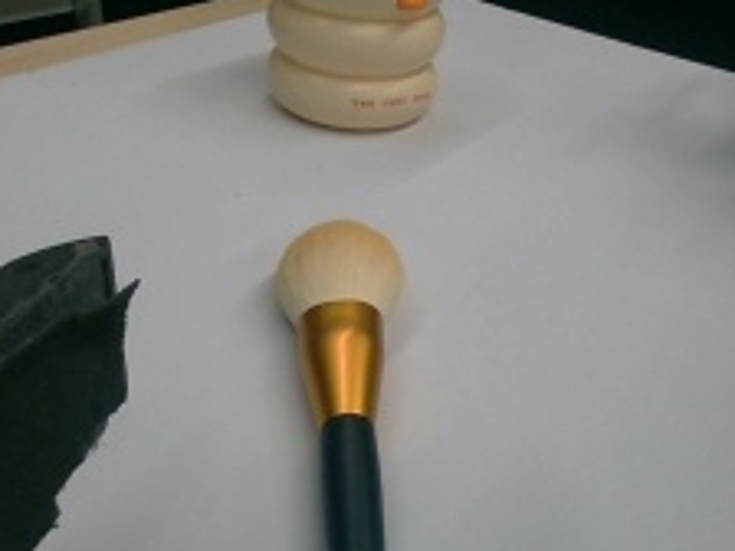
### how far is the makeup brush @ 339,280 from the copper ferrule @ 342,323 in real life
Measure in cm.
1.9 cm

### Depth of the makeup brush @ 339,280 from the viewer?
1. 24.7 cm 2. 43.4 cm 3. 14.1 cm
1

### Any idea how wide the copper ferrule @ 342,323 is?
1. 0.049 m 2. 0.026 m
2

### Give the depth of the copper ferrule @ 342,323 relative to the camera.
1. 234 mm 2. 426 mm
1

